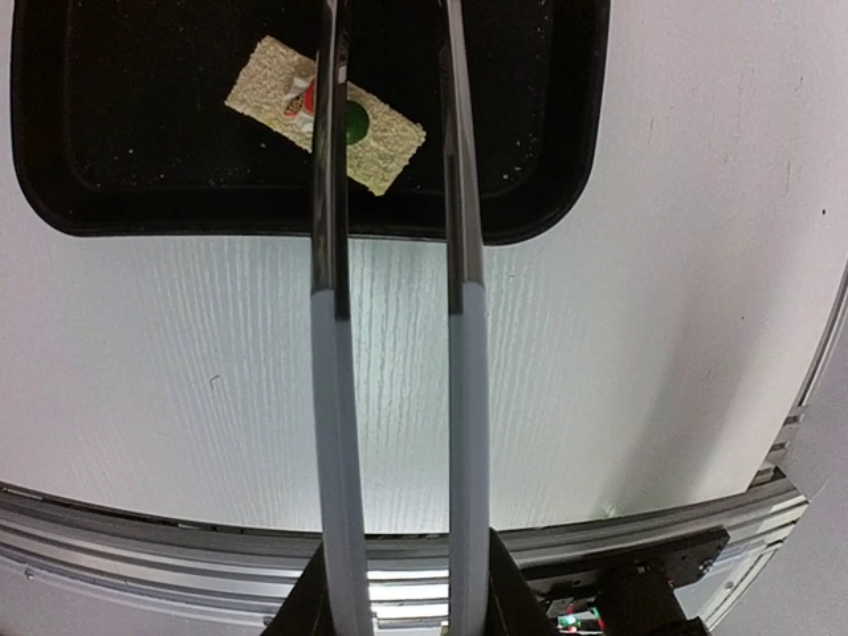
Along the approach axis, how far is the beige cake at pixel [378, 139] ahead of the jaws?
about 0.089 m
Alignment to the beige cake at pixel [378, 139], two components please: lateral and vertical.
0.010 m left / 0.078 m up
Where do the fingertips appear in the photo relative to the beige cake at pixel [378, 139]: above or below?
below
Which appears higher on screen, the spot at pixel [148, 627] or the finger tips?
the finger tips
